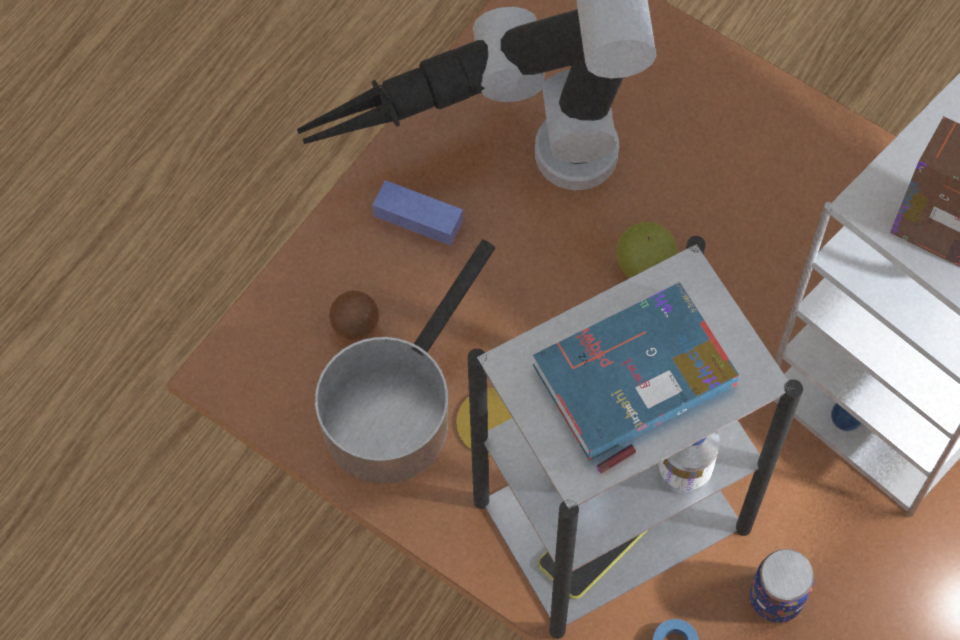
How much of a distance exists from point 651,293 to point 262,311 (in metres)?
0.71

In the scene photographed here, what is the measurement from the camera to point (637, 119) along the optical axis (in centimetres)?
276.1

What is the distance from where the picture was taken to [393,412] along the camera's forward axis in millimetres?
2577

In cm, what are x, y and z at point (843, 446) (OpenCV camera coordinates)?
(47.4, 16.5, 253.9)

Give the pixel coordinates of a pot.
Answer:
(391, 396)

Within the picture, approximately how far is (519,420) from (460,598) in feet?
3.89

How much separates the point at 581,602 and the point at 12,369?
133.2 centimetres

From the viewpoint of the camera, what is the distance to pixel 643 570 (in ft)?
8.14

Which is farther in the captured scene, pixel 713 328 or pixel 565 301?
pixel 565 301

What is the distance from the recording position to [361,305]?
101.38 inches

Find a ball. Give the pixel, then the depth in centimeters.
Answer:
[354,315], 257.0 centimeters

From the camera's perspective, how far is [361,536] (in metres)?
3.24

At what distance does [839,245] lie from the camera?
2.22m

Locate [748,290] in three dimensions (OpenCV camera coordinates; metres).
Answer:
(0.365, -0.040, 2.649)

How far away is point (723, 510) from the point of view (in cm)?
251.4

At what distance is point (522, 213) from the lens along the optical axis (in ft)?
8.86

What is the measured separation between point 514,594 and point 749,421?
39.0 centimetres

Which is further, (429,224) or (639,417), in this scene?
(429,224)

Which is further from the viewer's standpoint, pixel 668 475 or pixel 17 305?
pixel 17 305
